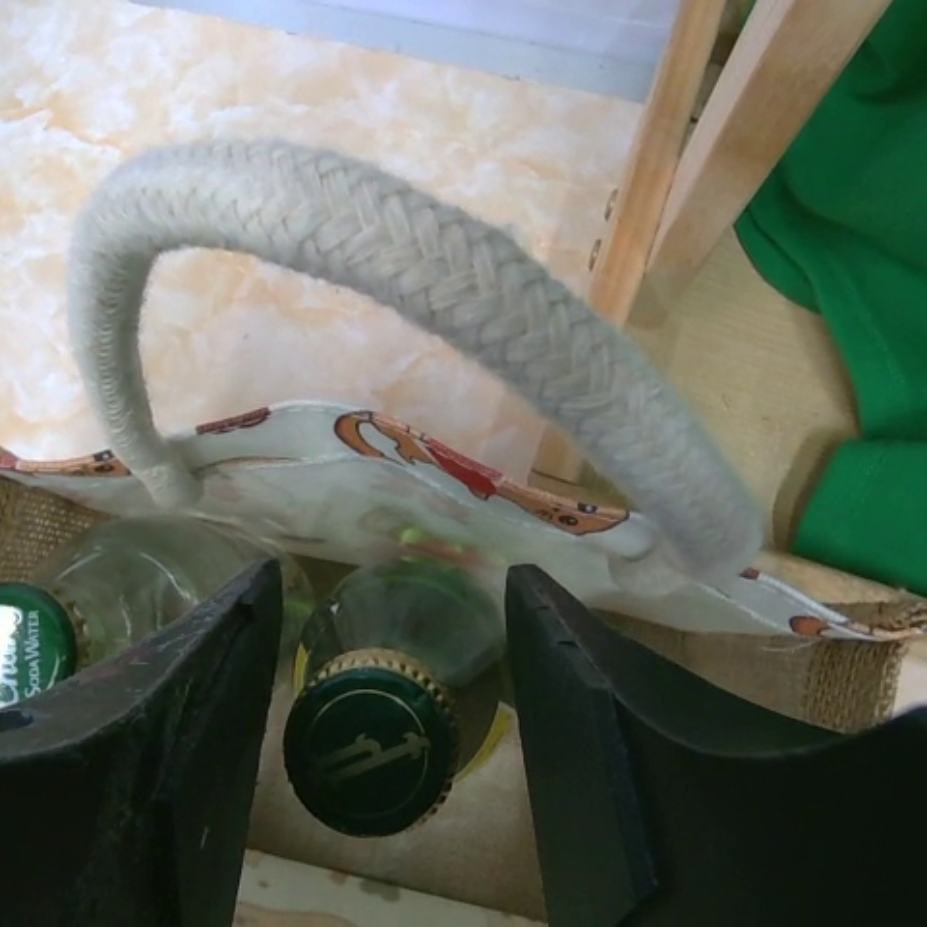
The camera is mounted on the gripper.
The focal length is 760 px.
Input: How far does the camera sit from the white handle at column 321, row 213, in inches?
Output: 2.2 in
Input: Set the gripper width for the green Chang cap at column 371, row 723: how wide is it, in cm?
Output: 2.6 cm
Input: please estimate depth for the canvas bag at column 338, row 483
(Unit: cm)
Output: 20.6 cm
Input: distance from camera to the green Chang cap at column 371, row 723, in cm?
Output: 11.1 cm
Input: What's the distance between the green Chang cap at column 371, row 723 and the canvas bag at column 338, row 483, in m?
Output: 0.101 m
